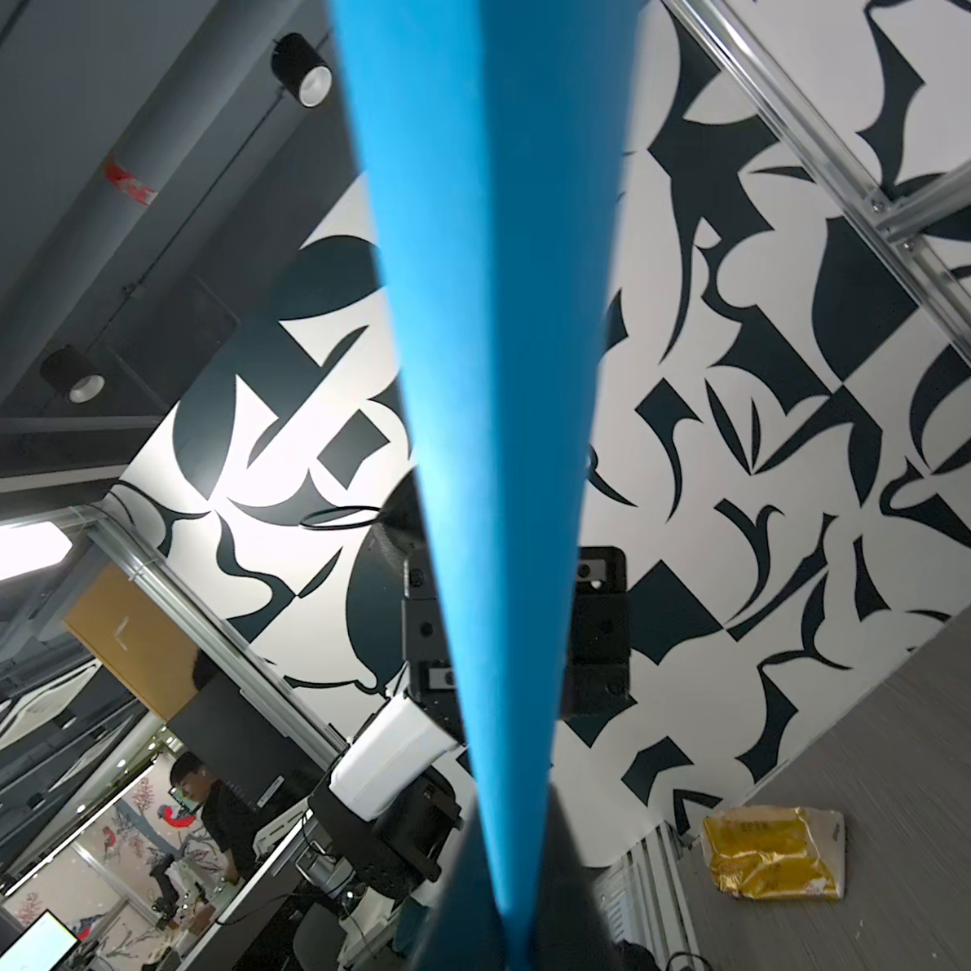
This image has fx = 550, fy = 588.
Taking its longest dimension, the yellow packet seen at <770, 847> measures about 15.7cm.
